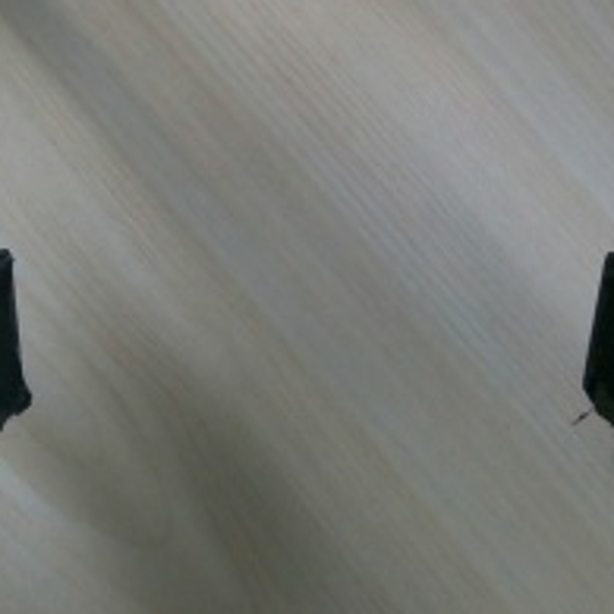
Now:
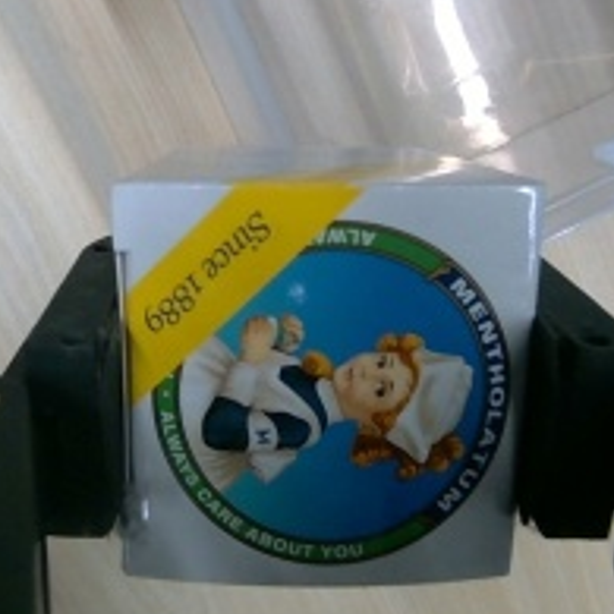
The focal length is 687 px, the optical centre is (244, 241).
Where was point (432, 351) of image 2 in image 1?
moved
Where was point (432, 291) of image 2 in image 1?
moved
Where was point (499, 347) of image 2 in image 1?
moved
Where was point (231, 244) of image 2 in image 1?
moved
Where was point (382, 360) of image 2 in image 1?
moved
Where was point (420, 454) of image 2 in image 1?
moved
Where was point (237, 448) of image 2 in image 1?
moved
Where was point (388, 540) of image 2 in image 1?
moved
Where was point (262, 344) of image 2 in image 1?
moved
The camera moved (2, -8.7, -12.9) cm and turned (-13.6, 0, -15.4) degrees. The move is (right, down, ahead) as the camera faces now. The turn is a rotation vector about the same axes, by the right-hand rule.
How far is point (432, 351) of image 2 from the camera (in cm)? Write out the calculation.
In image 1: it moved, so can't triangulate
Estimated depth ≈ 8.0 cm
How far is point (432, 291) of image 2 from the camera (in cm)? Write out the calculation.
In image 1: it moved, so can't triangulate
Estimated depth ≈ 7.9 cm
